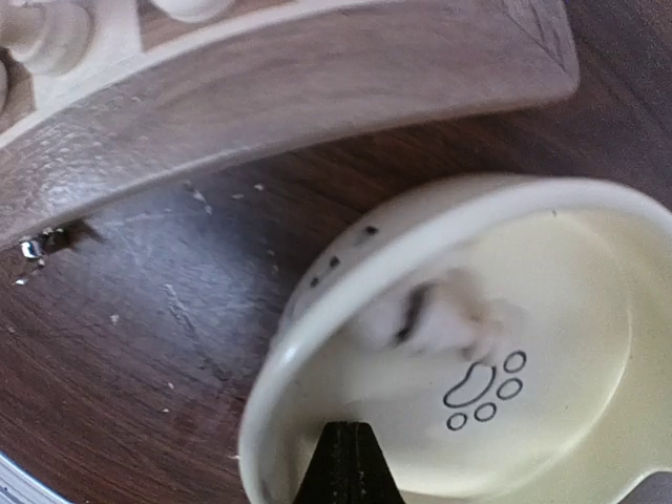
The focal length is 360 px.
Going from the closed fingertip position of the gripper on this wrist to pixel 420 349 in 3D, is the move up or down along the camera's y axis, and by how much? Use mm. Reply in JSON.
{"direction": "up", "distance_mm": 30}

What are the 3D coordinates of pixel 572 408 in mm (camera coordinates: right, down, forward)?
(77, 54, 94)

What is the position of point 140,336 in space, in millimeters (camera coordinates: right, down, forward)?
(-62, 27, 96)

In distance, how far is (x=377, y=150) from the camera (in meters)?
0.083

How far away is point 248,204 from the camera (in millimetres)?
86

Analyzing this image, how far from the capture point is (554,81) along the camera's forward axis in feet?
0.182

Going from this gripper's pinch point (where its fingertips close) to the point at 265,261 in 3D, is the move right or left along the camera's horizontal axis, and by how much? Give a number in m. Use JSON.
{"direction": "left", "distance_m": 0.021}

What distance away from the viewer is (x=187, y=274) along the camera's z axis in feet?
0.297

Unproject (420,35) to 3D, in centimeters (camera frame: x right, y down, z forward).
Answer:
(1.4, -3.7, 5.4)

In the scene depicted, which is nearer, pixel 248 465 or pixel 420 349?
pixel 248 465

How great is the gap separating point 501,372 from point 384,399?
34mm

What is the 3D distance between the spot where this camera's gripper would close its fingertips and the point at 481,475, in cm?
5.4

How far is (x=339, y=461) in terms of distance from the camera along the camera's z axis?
2.81 inches

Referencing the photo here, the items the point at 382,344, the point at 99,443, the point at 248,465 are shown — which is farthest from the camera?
the point at 99,443

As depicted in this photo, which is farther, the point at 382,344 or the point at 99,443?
the point at 99,443

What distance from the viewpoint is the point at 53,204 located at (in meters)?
0.061

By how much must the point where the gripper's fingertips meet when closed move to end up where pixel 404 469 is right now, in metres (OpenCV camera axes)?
(0.019, 0.016, 0.006)

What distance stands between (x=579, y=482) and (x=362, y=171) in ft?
0.416

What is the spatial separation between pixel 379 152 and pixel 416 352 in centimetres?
5.0

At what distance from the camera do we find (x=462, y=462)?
0.098 metres

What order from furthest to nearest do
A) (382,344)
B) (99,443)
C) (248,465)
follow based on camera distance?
(99,443), (382,344), (248,465)

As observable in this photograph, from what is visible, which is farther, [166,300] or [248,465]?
[166,300]

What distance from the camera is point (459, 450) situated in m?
0.097

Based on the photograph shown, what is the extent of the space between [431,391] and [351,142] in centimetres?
6.8

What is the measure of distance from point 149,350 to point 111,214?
0.043m

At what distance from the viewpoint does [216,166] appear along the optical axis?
62mm
